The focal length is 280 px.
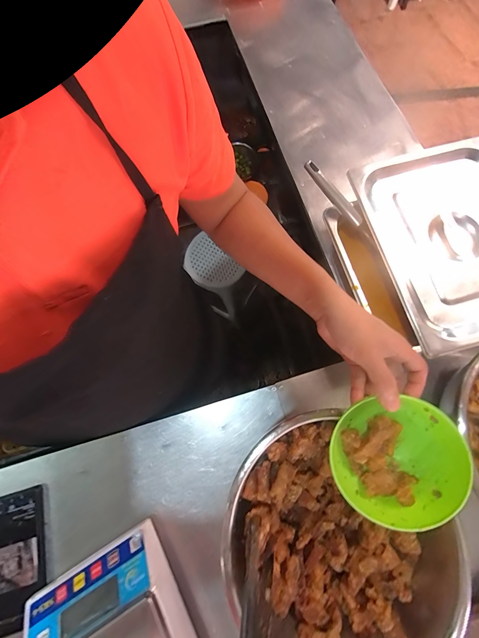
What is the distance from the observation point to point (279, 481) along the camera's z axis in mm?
397

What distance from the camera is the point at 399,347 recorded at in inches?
12.12

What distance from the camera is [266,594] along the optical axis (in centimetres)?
33.2

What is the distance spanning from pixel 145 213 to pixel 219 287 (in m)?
0.898

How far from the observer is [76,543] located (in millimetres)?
470

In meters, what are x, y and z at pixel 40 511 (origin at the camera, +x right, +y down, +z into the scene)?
(-0.295, 0.280, 0.478)

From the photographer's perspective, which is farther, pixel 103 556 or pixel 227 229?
pixel 103 556

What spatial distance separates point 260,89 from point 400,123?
339 millimetres

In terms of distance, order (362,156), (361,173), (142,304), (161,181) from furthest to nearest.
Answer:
(362,156)
(361,173)
(142,304)
(161,181)

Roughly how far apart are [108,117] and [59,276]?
0.375ft

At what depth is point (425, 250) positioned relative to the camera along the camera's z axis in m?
0.423

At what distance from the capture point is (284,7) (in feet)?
2.105

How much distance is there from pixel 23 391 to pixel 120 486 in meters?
0.336

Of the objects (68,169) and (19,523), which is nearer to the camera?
(68,169)

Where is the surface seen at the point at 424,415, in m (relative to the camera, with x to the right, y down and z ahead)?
(0.210, 0.104, 0.319)

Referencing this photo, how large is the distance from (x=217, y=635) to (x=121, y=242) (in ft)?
1.816

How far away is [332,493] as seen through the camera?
41.3 cm

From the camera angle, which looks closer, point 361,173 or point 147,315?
point 147,315

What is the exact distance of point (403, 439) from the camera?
336 mm

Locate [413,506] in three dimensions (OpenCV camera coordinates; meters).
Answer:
(0.188, 0.196, 0.318)

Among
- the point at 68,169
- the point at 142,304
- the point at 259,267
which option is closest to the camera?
the point at 68,169

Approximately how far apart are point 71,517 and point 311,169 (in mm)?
644

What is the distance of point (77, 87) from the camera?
0.157 meters
